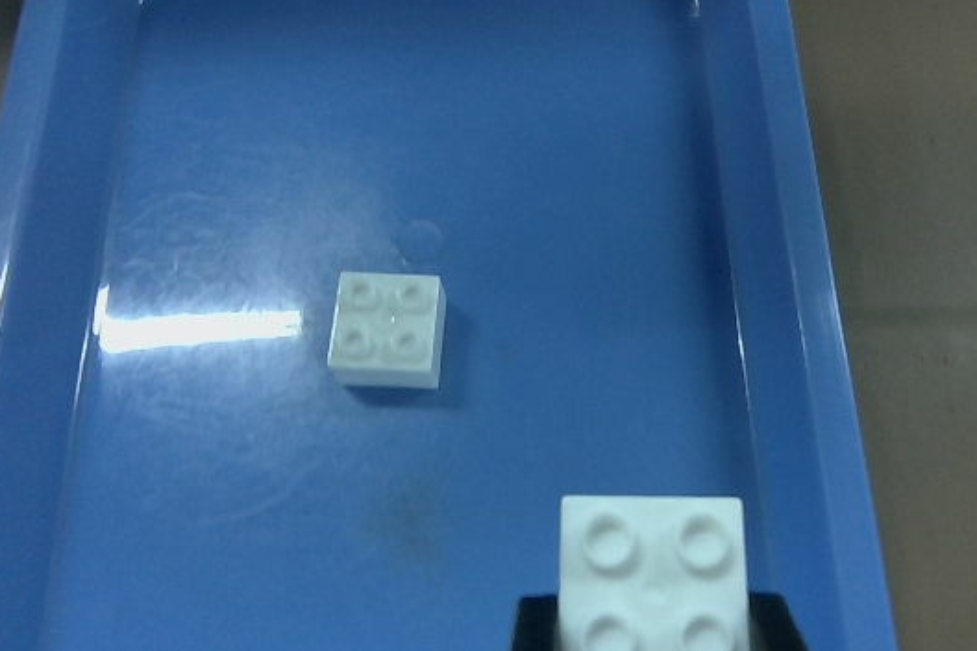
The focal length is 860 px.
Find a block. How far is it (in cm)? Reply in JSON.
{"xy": [650, 568], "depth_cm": 15.0}
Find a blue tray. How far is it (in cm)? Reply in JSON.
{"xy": [528, 98], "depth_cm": 32.2}
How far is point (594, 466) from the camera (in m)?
0.275
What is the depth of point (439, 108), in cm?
31.9
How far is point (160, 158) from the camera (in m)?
0.308
